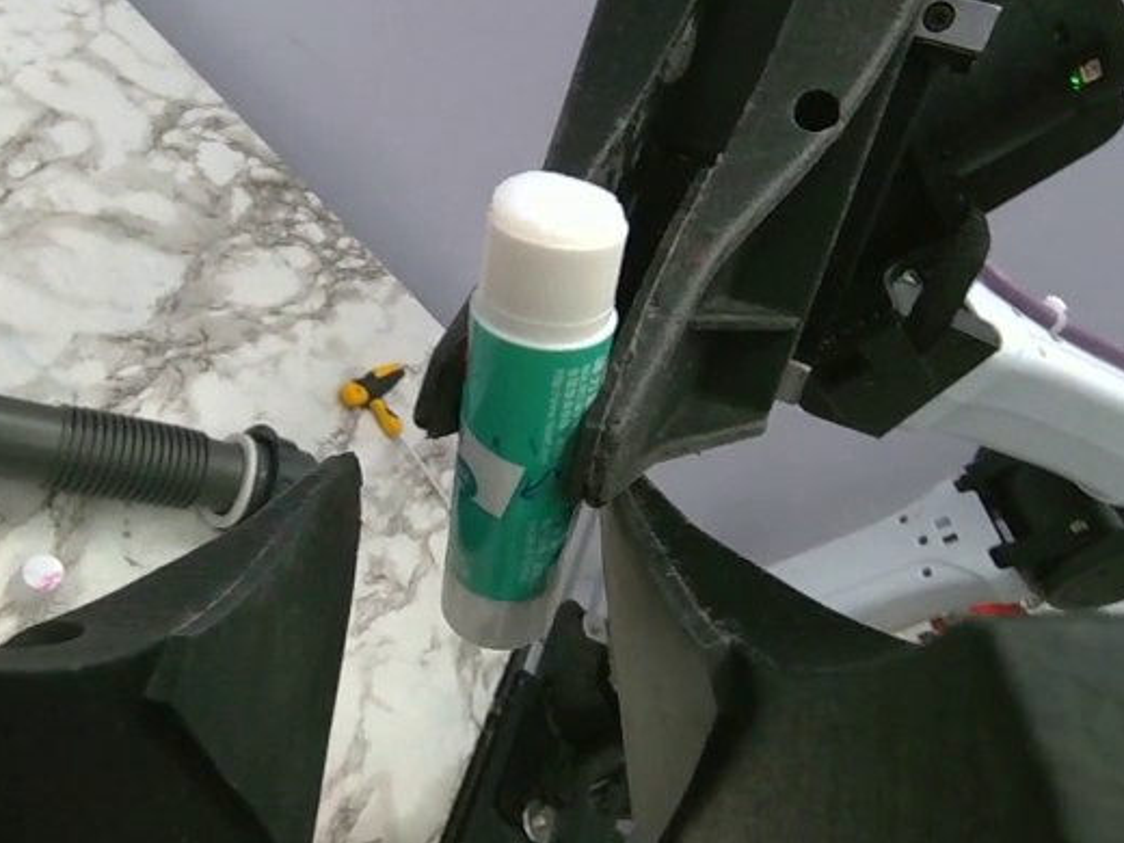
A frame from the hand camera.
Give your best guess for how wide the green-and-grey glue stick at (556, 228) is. Roughly 1.6 cm
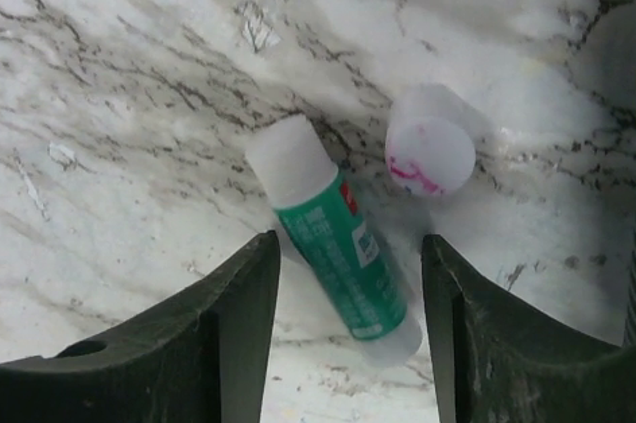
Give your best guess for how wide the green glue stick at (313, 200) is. Roughly 1.7 cm
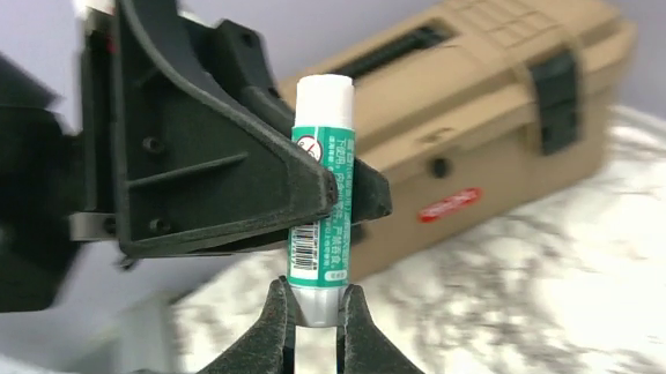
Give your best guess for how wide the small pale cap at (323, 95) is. Roughly 1.6 cm
